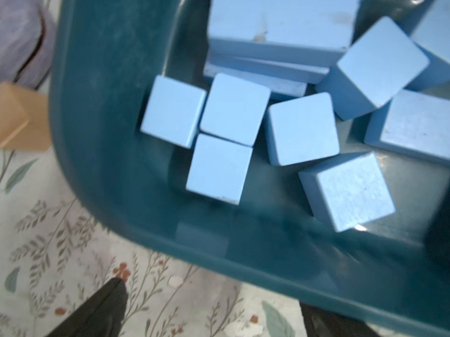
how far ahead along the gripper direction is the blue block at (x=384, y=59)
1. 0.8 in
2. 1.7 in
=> 2
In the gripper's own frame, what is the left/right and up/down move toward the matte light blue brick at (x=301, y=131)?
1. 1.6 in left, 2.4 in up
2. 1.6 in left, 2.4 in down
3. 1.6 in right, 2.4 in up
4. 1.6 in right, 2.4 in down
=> 3
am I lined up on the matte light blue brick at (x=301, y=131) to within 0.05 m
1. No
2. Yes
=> 1
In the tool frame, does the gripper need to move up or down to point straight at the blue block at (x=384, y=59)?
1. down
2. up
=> 2
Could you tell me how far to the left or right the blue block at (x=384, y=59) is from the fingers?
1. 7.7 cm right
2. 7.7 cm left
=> 1
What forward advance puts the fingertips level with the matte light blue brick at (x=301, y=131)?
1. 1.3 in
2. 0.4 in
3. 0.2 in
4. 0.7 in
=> 1
